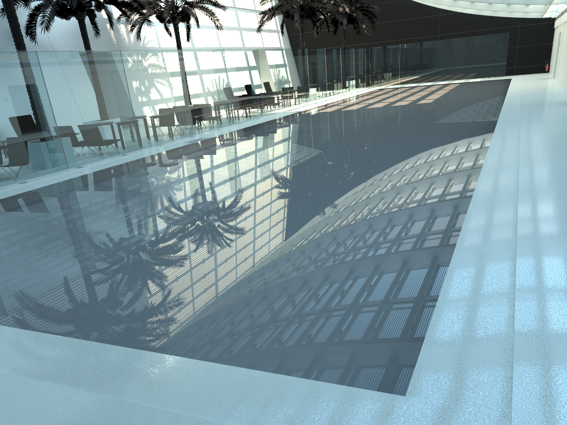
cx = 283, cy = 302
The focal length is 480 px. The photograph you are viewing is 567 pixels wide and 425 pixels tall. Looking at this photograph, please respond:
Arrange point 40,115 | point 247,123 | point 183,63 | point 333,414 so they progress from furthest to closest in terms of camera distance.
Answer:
1. point 247,123
2. point 183,63
3. point 40,115
4. point 333,414

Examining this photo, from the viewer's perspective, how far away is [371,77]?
3575 cm

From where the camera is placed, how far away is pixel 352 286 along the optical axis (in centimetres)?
428

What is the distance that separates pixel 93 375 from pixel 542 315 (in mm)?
3166

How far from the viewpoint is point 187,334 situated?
375 centimetres

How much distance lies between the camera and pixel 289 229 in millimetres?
5960

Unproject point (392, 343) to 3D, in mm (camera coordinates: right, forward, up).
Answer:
(761, 3360, -286)

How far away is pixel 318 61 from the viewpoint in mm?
26331

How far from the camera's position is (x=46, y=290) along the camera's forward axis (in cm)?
487

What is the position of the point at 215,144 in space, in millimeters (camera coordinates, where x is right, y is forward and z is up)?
(-2026, 14304, 4688)

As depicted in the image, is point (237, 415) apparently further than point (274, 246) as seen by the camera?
No

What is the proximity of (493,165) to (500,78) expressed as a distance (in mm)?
28919

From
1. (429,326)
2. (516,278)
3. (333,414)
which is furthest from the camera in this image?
(516,278)

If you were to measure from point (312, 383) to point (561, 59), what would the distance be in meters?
28.0

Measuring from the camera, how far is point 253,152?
12096 mm

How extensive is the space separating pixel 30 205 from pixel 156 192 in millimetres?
2287

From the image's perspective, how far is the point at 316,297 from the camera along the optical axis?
4.13 meters

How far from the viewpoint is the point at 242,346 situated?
3.51 m

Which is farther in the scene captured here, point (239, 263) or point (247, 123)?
point (247, 123)

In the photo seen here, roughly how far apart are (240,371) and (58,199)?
7342mm

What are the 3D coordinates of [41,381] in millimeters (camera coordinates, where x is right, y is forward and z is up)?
(-1641, 3278, -535)

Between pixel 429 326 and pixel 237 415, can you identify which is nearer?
pixel 237 415

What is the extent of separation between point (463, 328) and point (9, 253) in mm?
5533
